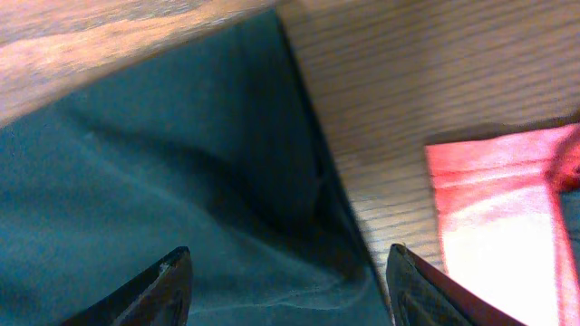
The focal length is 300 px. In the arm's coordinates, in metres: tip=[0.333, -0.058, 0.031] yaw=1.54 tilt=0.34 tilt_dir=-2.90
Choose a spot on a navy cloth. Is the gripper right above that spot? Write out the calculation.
Navy cloth: at (174, 158)
Going straight down, the gripper lands at: (295, 226)
Offset right in the picture ~ -0.057 m
Offset up in the picture ~ 0.030 m
Picture right, in the arm's axes = (cos(yaw), sin(yaw)) = (cos(1.54), sin(1.54)) = (0.031, 1.000)
Picture up, in the arm's axes = (-sin(yaw), cos(yaw)) = (-1.000, 0.031)
Move = offset right * picture right + offset up * picture up = -0.057 * (0.031, 1.000) + 0.030 * (-1.000, 0.031) = (-0.032, -0.056) m
New position = tip + move = (0.333, -0.058) + (-0.032, -0.056) = (0.301, -0.114) m
Distance to move = sqrt((-0.032)**2 + (-0.056)**2) = 0.064 m
Lined up (within 0.02 m)? 0.064 >= 0.02, so no
